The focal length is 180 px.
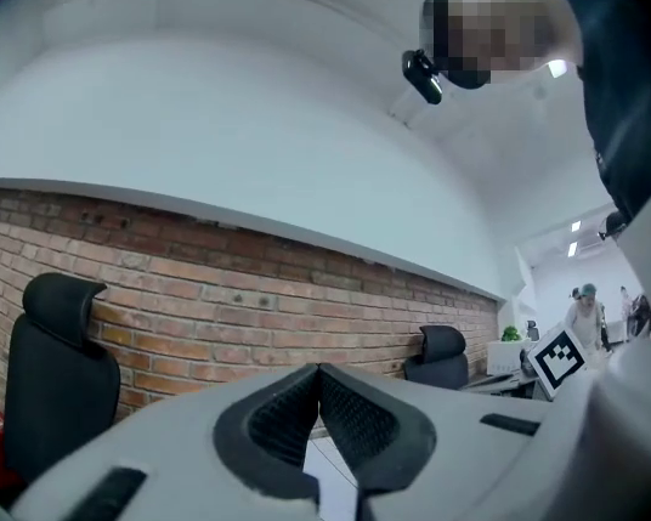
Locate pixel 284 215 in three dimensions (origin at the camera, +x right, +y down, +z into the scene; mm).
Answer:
(-123, -139, 546)

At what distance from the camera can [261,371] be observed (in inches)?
19.50

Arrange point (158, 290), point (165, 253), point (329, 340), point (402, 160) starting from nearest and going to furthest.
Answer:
point (158, 290)
point (165, 253)
point (329, 340)
point (402, 160)

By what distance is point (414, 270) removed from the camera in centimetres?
87.0

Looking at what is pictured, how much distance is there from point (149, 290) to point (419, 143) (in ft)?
6.641

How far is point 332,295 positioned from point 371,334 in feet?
0.814

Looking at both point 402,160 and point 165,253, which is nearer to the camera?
point 165,253

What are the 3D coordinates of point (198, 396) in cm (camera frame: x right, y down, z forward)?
(-5.5, 5.9, 5.7)

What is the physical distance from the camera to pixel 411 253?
0.800m

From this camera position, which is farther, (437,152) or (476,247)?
(437,152)

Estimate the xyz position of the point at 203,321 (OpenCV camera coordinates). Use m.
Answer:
(-0.368, 0.179, 0.466)

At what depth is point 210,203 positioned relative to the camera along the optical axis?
1.471 ft

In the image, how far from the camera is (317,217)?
1.977 ft

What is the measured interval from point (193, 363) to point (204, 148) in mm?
673

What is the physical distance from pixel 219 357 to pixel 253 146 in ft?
2.334

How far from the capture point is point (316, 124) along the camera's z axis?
0.783 meters

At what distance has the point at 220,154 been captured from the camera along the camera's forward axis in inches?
19.80

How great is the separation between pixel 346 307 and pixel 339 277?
0.127 m

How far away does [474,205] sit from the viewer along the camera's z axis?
1.698 m

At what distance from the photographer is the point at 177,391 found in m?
0.356

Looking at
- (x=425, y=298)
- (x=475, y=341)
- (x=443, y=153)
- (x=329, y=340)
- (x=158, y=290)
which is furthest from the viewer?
(x=443, y=153)

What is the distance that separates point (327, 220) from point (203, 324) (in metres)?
0.519

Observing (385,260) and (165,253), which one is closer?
(165,253)
